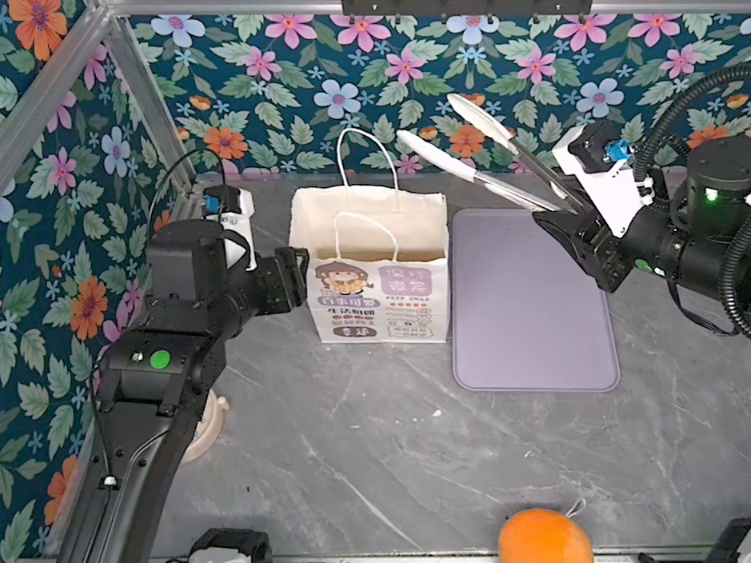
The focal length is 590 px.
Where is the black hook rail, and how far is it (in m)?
(393, 5), 0.934 m
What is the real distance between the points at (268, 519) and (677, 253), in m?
0.684
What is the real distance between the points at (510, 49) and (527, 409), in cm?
61.9
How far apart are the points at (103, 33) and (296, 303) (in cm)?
62.6
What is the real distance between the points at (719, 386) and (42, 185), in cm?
107.6
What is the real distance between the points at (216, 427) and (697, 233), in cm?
74.9
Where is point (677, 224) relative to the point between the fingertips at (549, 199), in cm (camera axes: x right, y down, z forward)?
7.8, 2.6, -11.7
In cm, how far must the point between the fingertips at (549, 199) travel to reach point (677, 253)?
15.4
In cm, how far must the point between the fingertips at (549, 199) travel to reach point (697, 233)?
17.8
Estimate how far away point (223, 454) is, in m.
0.883
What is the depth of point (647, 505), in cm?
82.9
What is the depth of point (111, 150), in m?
1.028
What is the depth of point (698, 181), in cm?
39.7
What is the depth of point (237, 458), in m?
0.880
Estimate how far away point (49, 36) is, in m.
0.857
